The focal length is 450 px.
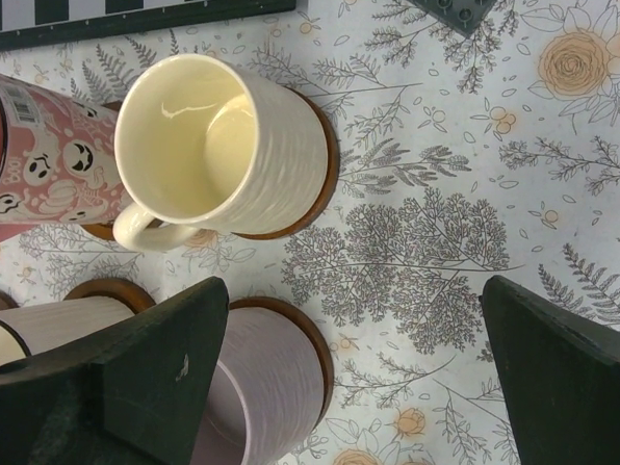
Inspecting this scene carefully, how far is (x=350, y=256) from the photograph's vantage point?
1.010 feet

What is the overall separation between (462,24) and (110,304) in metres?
0.318

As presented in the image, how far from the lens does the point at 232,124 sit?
1.022 ft

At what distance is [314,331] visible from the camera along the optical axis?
0.313 metres

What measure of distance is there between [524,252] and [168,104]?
0.757ft

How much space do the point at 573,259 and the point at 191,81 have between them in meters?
0.246

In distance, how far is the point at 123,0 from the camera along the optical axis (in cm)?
35.3

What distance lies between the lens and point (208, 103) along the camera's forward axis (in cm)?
29.2

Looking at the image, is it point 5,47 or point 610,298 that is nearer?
point 610,298

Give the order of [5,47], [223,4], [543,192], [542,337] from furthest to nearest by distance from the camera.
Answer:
[5,47], [223,4], [543,192], [542,337]

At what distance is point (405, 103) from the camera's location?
293 mm

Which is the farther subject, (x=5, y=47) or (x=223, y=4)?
(x=5, y=47)

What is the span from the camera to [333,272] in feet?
1.025

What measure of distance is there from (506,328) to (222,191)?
236 mm

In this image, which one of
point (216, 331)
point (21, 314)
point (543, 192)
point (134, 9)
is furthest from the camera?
point (134, 9)

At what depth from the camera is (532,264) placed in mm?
264

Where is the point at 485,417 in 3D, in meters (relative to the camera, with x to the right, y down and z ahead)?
(0.111, 0.118, 0.274)

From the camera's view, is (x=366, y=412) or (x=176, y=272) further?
(x=176, y=272)

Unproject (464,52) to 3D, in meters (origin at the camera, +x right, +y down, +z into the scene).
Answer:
(0.099, -0.115, 0.278)

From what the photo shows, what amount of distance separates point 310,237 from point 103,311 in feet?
0.528

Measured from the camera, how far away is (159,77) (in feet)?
0.819

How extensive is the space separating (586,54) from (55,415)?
0.303 metres

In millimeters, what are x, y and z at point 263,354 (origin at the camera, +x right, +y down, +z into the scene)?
(-26, 69, 260)
